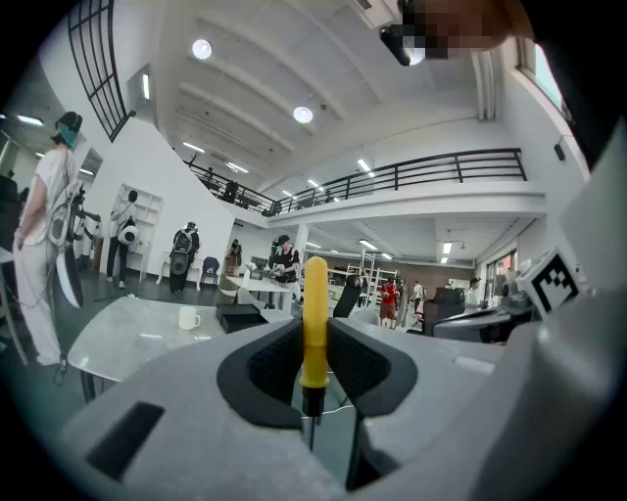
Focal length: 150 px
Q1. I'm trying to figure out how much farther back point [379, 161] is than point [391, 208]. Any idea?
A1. Approximately 0.77 m.

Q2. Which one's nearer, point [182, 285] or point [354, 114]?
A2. Point [182, 285].

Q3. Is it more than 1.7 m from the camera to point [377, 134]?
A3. Yes.

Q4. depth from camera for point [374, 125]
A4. Approximately 3.67 m.

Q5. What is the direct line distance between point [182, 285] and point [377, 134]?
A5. Approximately 6.51 m.

